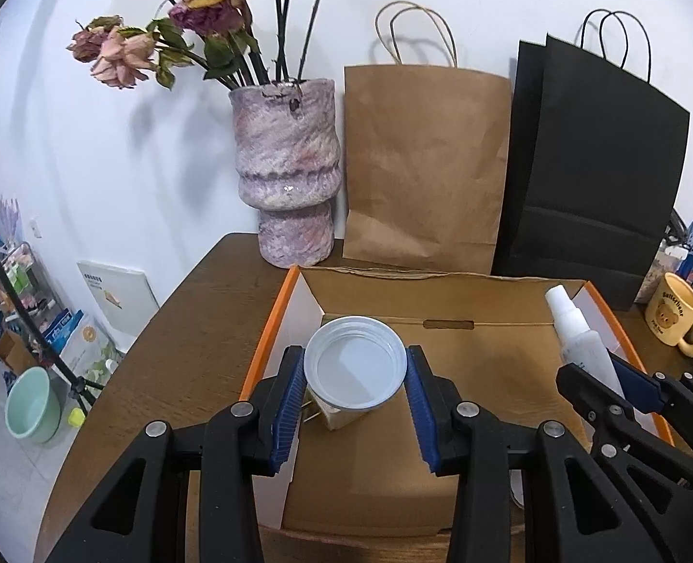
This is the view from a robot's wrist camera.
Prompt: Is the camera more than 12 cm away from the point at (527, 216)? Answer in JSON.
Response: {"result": true}

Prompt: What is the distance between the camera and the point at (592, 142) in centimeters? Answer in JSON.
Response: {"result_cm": 21.2}

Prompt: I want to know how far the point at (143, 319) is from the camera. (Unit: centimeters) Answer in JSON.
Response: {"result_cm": 78.9}

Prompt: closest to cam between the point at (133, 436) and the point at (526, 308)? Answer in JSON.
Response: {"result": "point at (133, 436)"}

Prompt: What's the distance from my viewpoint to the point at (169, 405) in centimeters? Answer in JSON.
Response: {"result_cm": 23.0}

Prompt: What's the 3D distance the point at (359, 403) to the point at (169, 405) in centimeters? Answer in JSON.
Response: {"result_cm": 22.9}

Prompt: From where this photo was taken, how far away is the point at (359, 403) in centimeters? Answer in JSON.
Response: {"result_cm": 10.1}

